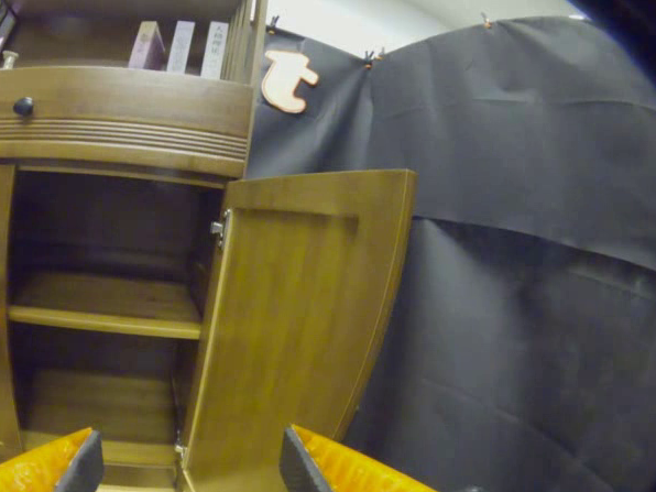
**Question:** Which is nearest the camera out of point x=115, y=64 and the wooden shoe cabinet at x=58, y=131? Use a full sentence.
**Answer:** Comparing point x=115, y=64 with the wooden shoe cabinet at x=58, y=131, the nearer to the camera is the wooden shoe cabinet at x=58, y=131.

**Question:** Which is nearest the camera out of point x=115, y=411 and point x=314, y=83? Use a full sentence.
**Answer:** Comparing point x=115, y=411 with point x=314, y=83, the nearer to the camera is point x=115, y=411.

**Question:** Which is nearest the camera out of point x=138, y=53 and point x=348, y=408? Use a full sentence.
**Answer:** Comparing point x=138, y=53 with point x=348, y=408, the nearer to the camera is point x=348, y=408.

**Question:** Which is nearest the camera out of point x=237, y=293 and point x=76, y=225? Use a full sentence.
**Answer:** Comparing point x=237, y=293 with point x=76, y=225, the nearer to the camera is point x=237, y=293.

